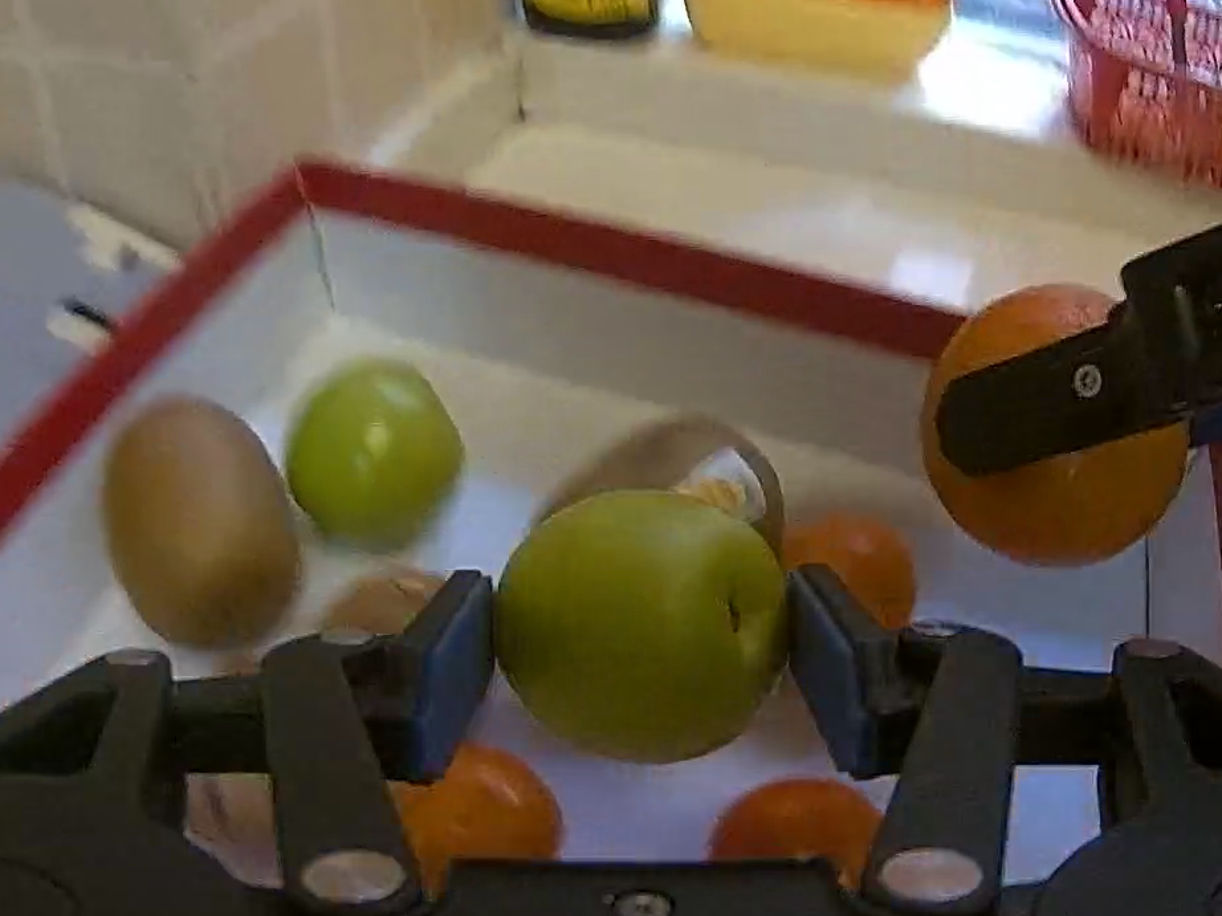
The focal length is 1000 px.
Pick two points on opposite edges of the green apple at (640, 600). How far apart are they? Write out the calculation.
True size ≈ 4.0 cm
Endpoints: (640, 488), (640, 762)
Size in pixels = 762 − 488 = 274 px
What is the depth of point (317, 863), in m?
0.06
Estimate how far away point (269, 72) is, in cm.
32.3
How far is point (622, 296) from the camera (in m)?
0.30
